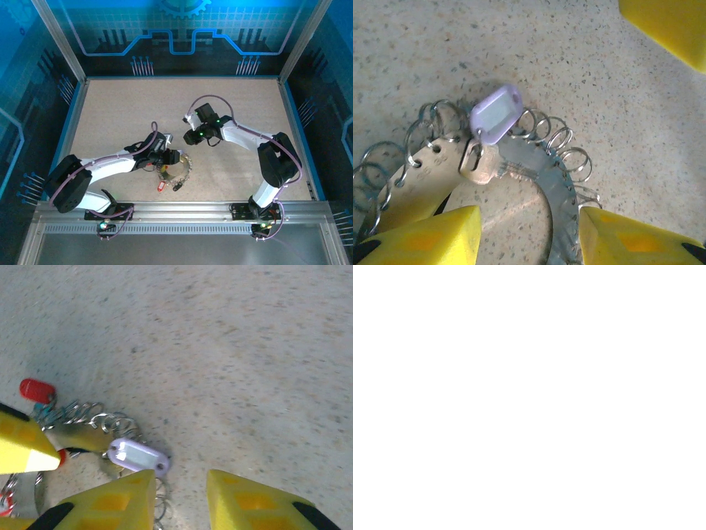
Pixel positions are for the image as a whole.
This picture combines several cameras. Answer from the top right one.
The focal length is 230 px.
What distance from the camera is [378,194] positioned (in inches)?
4.17

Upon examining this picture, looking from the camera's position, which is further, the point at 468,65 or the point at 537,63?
the point at 537,63

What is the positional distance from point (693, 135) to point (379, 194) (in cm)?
32.4

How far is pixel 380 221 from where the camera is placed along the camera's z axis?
0.10 metres

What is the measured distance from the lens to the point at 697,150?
28.4 centimetres

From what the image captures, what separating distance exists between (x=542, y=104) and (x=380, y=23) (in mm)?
104

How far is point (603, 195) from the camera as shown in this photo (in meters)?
0.19

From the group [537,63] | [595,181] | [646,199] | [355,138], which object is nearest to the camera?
[355,138]

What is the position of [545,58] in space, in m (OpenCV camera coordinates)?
(0.012, -0.054, 0.166)

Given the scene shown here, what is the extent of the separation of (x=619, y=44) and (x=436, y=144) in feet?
0.59

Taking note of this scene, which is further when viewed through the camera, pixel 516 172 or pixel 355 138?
pixel 516 172

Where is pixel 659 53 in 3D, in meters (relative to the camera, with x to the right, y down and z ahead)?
(0.140, -0.084, 0.246)

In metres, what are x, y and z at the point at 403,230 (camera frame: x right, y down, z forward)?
(-0.038, 0.030, 0.069)

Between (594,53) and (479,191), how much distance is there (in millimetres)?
143

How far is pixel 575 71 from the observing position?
18.1 cm

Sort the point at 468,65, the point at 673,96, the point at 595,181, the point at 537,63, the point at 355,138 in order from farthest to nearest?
1. the point at 673,96
2. the point at 595,181
3. the point at 537,63
4. the point at 468,65
5. the point at 355,138

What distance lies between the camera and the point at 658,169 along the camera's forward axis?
0.24 metres

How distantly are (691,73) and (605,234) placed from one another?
0.30 metres

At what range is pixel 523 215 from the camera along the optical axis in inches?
6.02

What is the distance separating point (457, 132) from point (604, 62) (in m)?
0.14

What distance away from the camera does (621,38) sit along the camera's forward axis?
0.698 ft

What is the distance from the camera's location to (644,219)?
0.734ft

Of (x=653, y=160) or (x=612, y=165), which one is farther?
(x=653, y=160)
